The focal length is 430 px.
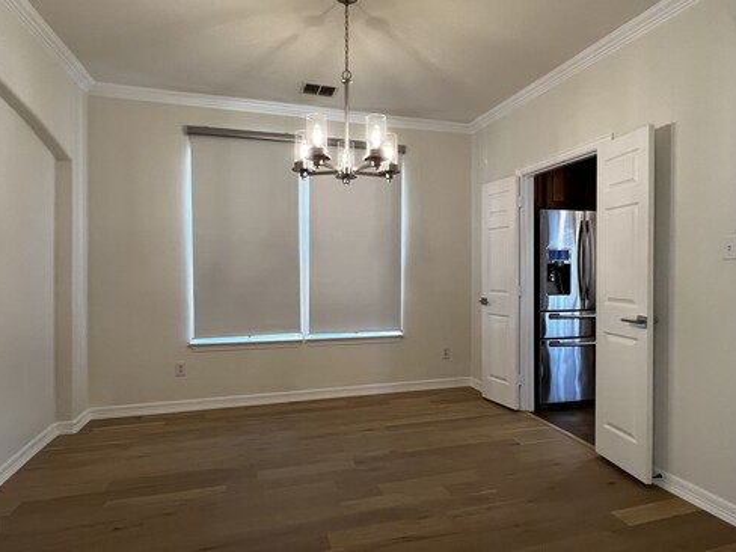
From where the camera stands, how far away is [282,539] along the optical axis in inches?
83.9

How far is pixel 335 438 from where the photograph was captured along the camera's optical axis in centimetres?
337

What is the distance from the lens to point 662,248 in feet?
8.42

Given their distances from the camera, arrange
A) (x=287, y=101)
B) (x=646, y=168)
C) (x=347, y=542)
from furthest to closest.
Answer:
(x=287, y=101)
(x=646, y=168)
(x=347, y=542)

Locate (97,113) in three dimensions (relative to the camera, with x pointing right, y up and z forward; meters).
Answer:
(-2.33, 1.40, 3.86)

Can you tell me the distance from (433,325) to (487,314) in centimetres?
64

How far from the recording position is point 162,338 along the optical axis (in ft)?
13.2

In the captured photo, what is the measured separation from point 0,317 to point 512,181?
12.9 feet

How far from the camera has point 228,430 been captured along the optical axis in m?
3.56

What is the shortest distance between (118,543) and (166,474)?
2.36ft

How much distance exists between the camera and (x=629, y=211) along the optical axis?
2.65 m

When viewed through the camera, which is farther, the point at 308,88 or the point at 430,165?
the point at 430,165

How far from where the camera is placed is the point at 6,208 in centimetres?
284

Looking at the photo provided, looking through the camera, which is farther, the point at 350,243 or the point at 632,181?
the point at 350,243

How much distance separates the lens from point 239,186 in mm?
4163

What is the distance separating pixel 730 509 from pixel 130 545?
3.01 m

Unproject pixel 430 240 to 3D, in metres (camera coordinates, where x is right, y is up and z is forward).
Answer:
(0.69, 0.39, 4.70)

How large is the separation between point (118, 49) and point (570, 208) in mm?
4016

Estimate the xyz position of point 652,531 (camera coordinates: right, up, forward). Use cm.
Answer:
(143, -128, 211)

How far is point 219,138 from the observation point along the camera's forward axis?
4116mm

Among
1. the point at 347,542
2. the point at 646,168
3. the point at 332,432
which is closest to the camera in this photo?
the point at 347,542

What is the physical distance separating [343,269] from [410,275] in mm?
747
